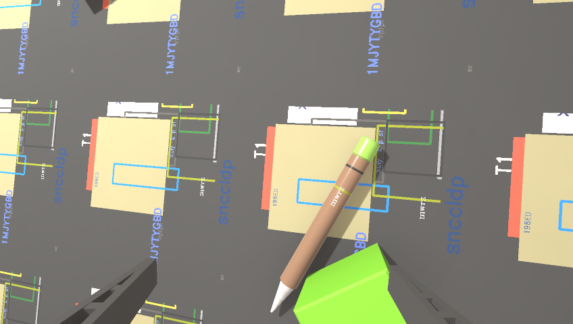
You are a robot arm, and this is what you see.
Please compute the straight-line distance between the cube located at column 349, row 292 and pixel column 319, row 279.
Roughly 37 mm.
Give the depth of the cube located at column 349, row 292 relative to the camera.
Roughly 137 mm.
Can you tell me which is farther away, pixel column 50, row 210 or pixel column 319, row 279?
Pixel column 50, row 210.
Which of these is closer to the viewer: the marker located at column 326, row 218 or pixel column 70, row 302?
The marker located at column 326, row 218.
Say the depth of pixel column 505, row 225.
Roughly 170 mm.
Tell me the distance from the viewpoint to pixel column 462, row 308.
Roughly 173 mm.
